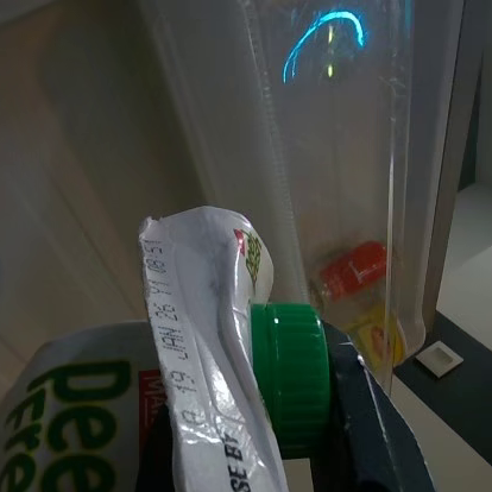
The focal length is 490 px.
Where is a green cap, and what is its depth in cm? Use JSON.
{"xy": [290, 359], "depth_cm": 7.9}
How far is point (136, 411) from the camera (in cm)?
9.0
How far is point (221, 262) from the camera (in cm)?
8.6
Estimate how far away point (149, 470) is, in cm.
7.0
